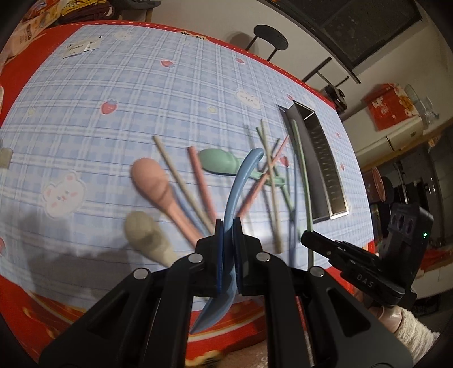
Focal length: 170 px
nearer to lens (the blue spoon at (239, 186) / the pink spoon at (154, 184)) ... the blue spoon
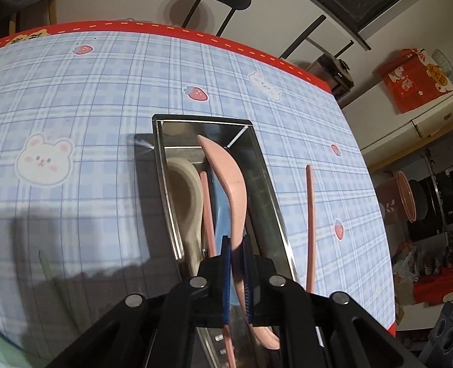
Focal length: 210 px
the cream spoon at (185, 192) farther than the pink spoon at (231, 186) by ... 53 mm
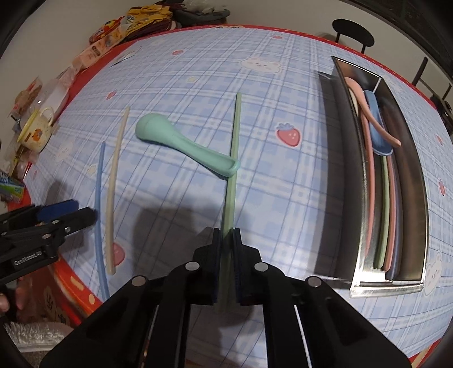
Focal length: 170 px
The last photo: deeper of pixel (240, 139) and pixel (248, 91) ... pixel (248, 91)
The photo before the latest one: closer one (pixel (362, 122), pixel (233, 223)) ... pixel (233, 223)
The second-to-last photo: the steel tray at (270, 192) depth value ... 173 mm
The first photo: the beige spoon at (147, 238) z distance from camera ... 161 mm
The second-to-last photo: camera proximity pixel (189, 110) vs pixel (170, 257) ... pixel (170, 257)
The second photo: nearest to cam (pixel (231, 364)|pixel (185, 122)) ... pixel (231, 364)
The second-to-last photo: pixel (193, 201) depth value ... 165 mm
